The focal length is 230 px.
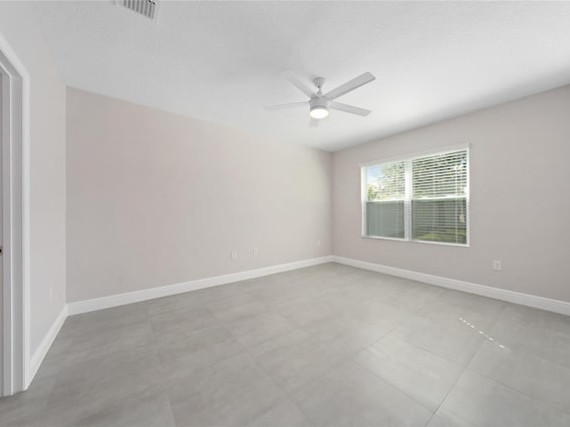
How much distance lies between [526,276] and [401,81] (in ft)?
9.19

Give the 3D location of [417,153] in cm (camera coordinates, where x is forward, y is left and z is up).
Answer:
(382, -225, 100)

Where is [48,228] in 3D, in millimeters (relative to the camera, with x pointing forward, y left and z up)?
(2099, 2073, -128)

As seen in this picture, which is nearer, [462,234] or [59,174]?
[59,174]

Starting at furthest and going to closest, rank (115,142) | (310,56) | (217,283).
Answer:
(217,283) > (115,142) > (310,56)

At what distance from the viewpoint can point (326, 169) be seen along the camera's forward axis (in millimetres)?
5345

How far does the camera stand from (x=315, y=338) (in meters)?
2.12

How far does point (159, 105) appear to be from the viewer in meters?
3.14

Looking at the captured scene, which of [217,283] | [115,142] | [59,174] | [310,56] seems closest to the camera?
[310,56]

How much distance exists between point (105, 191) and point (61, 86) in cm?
116

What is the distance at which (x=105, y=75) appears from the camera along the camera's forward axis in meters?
2.47

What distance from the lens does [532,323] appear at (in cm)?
230

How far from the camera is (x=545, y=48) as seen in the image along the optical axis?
196 centimetres

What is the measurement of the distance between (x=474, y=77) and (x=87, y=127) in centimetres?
436

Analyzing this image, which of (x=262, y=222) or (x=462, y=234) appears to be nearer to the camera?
(x=462, y=234)

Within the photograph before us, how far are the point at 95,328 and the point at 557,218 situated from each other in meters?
5.15

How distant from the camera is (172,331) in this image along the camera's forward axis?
2293 millimetres

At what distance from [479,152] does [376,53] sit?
2.26 meters

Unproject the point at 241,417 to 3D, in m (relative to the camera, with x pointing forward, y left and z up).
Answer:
(1.31, 0.24, -1.15)

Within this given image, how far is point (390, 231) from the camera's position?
4341mm

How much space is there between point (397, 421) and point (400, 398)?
0.19m

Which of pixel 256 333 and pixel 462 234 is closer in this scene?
pixel 256 333

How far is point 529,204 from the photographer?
275cm
